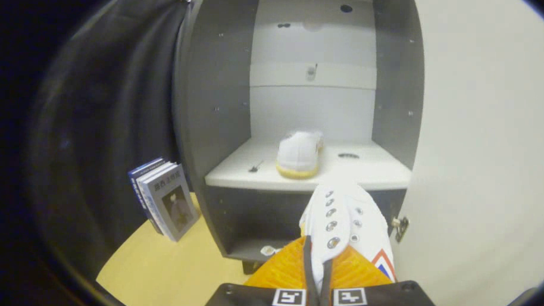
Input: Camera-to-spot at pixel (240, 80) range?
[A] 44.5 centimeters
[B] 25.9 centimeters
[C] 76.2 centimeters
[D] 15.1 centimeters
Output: A
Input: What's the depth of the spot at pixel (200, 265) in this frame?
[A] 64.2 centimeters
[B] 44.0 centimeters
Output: B
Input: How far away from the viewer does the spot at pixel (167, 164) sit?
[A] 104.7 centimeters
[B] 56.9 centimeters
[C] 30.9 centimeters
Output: B
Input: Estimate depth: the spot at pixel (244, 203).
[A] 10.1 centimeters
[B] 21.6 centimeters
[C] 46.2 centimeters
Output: C
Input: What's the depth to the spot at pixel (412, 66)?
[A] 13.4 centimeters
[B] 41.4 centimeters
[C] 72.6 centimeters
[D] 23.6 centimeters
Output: D
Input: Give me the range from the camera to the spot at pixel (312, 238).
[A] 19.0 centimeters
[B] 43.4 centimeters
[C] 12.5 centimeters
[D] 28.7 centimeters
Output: C
